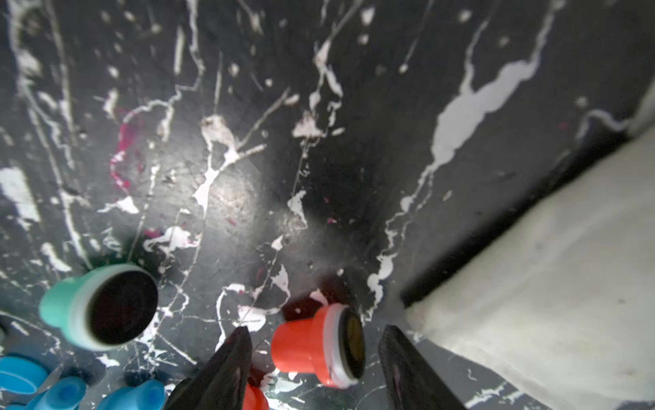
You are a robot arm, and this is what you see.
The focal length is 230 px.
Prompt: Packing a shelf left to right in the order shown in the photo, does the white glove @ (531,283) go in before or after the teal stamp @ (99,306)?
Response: after

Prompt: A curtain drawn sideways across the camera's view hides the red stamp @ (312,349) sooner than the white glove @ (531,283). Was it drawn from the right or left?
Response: left

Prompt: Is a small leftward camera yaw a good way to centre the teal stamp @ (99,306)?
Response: yes

